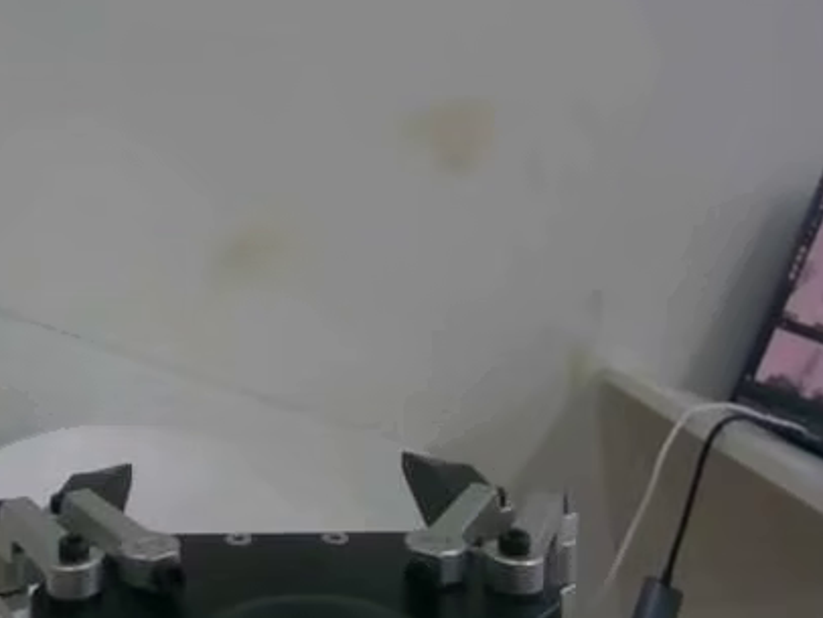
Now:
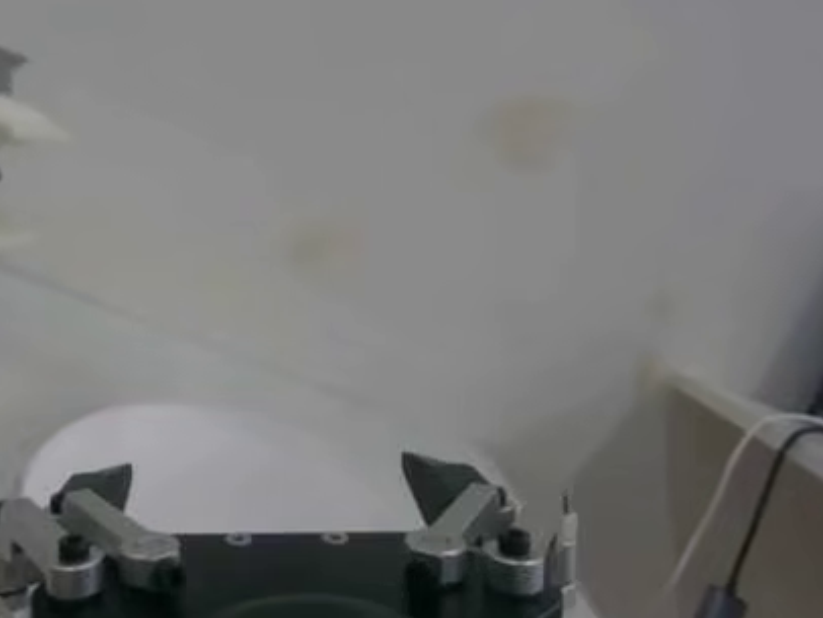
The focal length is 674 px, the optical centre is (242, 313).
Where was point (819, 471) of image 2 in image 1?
[743, 458]
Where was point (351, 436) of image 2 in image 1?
[292, 447]
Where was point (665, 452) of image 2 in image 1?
[600, 445]
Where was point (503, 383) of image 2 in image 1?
[442, 385]
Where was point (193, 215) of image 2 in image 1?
[122, 226]
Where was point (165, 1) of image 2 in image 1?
[84, 4]
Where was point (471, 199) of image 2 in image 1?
[403, 202]
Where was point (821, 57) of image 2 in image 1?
[726, 58]
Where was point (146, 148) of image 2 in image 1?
[70, 157]
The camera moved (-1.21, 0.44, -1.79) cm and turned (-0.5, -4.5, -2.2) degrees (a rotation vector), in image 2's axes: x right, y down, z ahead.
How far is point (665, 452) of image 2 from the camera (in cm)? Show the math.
In image 1: (600, 445)
Lens distortion: small
Corrected for the turn = (600, 445) rotated by (0.5, 4.5, 2.2) degrees = (665, 460)
Parallax in y = 460 - 452 = 8 px, too small to triangulate
Estimated depth: about 70.8 cm
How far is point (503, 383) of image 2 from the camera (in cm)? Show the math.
In image 1: (442, 385)
Lens distortion: small
Corrected for the turn = (442, 385) rotated by (0.5, 4.5, 2.2) degrees = (498, 390)
Parallax in y = 390 - 383 = 7 px, too small to triangulate
Estimated depth: about 71.3 cm
